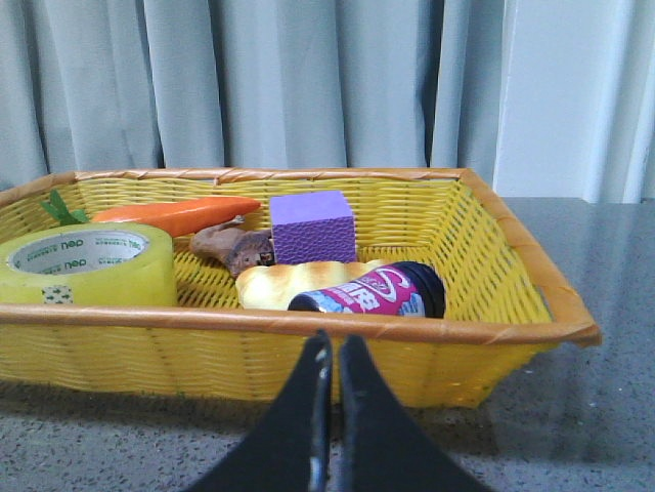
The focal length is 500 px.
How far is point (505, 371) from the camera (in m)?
0.217
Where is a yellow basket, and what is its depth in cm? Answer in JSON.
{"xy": [513, 308], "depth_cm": 25.1}
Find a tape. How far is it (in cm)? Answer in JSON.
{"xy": [121, 276], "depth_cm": 28.9}
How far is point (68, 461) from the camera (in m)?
0.230
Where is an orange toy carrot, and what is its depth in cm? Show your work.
Position in the image: (189, 215)
Opposite edges: (175, 202), (179, 236)
Size in pixels = √((179 − 175)² + (236 − 202)²) = 34 px
Real size ≈ 3.1 cm
Depth = focal length × real size / size in pixels = 500 × 3.1 / 34 = 45.6 cm
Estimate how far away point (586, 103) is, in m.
0.599
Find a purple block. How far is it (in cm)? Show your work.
Position in the image: (312, 222)
Opposite edges: (272, 230), (353, 225)
Size in pixels = √((353 − 272)² + (230 − 225)²) = 81 px
Real size ≈ 5.8 cm
Depth = focal length × real size / size in pixels = 500 × 5.8 / 81 = 35.8 cm
